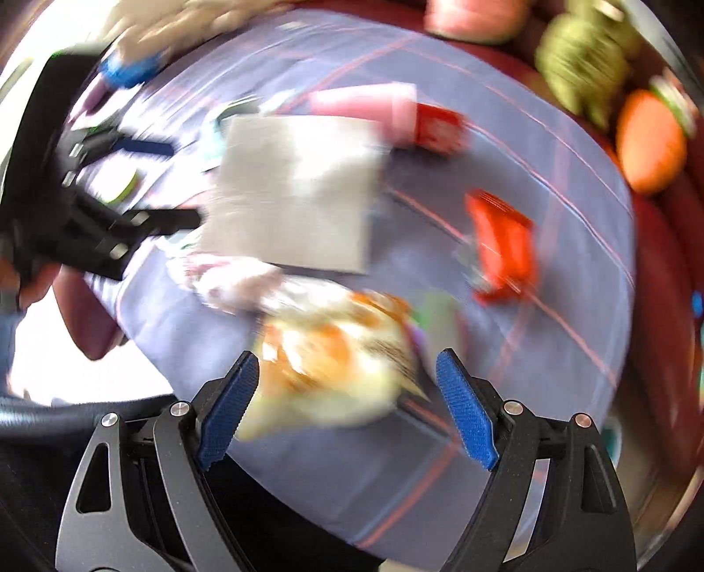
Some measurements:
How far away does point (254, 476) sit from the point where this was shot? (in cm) ~17.6 cm
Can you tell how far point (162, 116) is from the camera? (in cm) ~27.6 cm
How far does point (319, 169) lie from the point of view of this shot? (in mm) ~205 mm
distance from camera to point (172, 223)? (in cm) ~13.5 cm
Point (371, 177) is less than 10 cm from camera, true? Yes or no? No
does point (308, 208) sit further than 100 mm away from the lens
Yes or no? Yes
